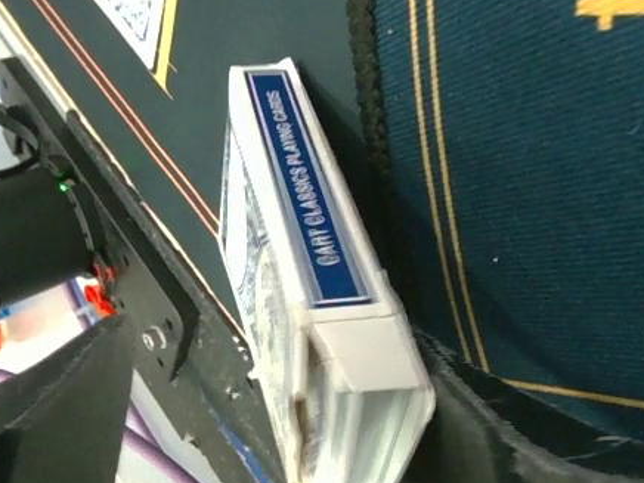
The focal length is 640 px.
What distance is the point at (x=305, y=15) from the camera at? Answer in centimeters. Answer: 16.5 centimeters
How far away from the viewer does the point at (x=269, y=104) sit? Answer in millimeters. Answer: 158 millimeters
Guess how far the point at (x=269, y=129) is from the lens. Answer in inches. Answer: 6.0 inches
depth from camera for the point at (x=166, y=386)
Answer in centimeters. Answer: 35.0 centimeters
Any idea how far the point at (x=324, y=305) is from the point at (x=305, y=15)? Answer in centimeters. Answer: 8.6 centimeters
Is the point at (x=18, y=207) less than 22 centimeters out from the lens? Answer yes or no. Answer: No
